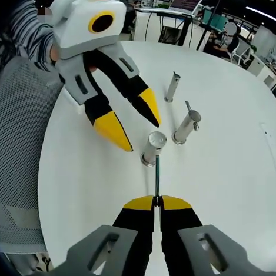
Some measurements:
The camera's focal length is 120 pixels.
Query: distance camera the point at 236,126
Result: Roughly 234 mm.
Query: Range to the point at 73,183?
Result: Roughly 159 mm.
Query: What depth would a depth sensor at the camera report for the point at 203,222?
Result: Roughly 139 mm.
Query: I need the actual distance from the point at 105,38 to the point at 154,121, not the on-screen one.
Result: Roughly 120 mm.
Query: Depth reading at the point at 105,38?
Result: Roughly 104 mm.
Query: Distance between the point at 236,126 and the point at 73,183 please
Result: Roughly 356 mm.
